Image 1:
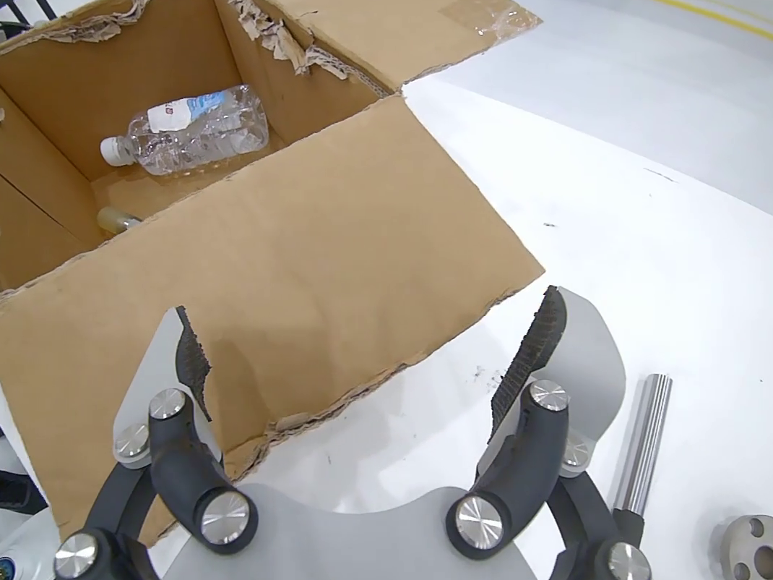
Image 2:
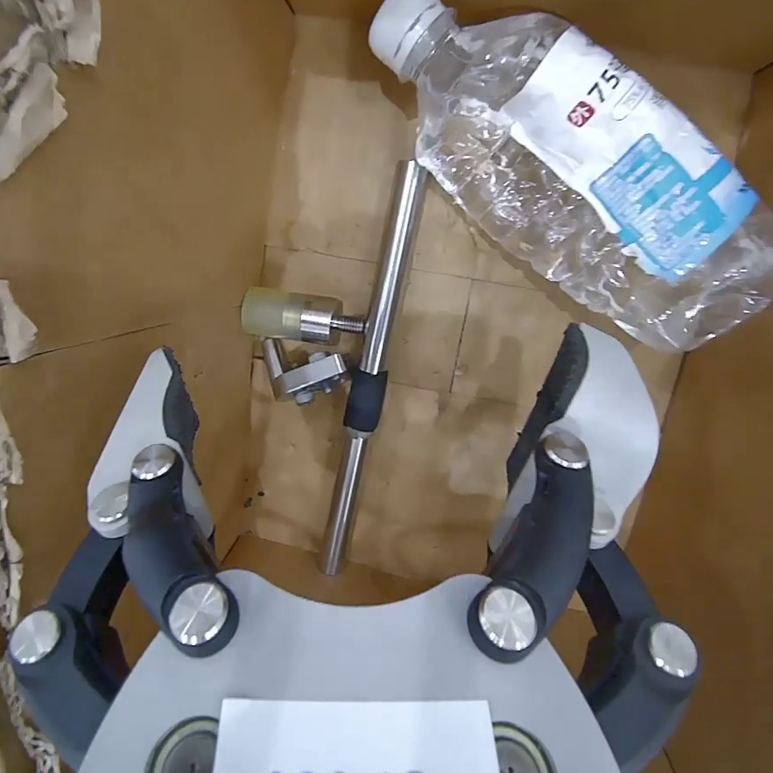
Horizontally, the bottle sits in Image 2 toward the right.
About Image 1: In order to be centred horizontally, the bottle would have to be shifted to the right.
